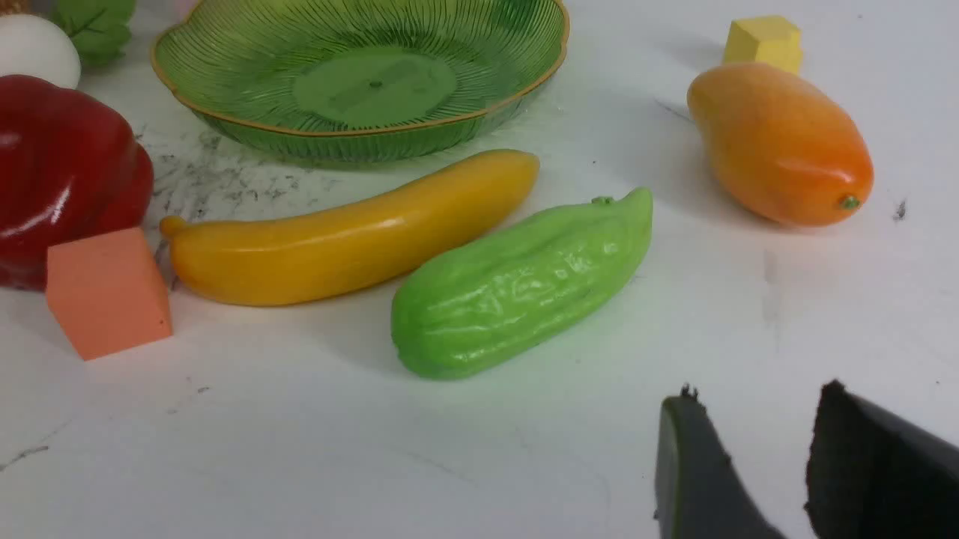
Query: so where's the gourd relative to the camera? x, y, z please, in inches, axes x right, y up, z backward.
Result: 0.4, 0.0, -9.8
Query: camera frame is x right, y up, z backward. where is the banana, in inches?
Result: -2.3, 0.8, -11.3
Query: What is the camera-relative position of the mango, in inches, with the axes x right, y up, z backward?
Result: 5.0, 2.5, -12.0
